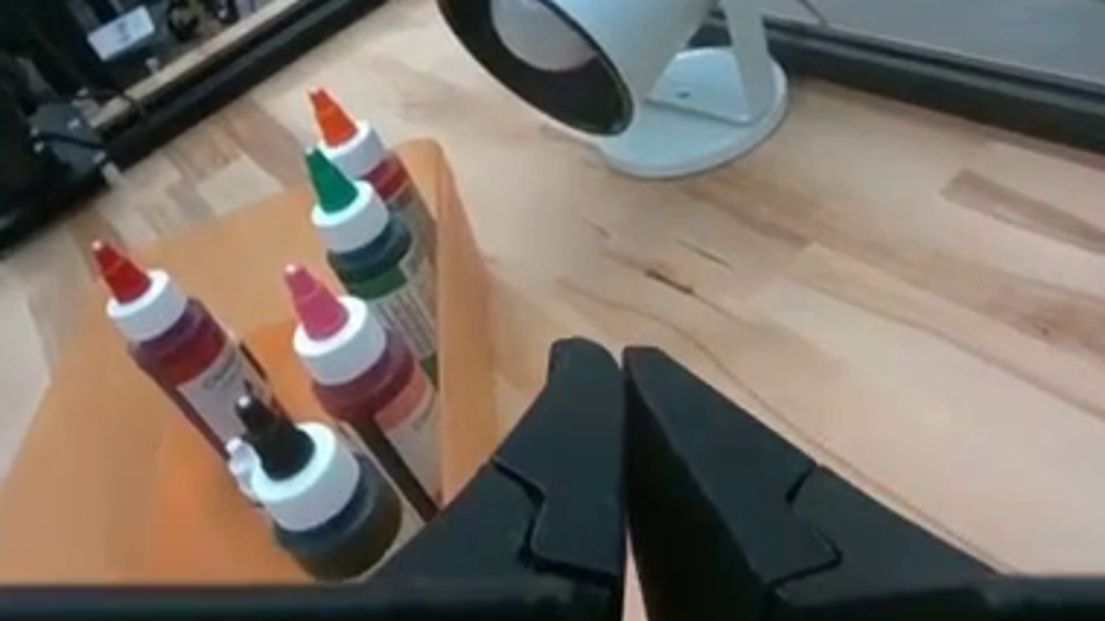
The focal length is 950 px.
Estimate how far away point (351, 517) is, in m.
0.256
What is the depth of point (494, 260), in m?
0.476
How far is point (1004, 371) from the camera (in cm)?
32.0
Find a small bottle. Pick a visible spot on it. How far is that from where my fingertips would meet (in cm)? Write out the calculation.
Where the fingertips would meet: at (621, 383), depth ≈ 10.9 cm
Small bottle: at (328, 500), depth ≈ 25.3 cm
Forward = object depth - fingertip depth = 25.3 - 10.9 = 14.4 cm
Right of the fingertips ≈ -6.4 cm
Down from the fingertips ≈ 5.6 cm
Straight-line distance = √(forward² + right² + down²) = √(14.4² + (-6.4)² + 5.6²) = 16.7 cm
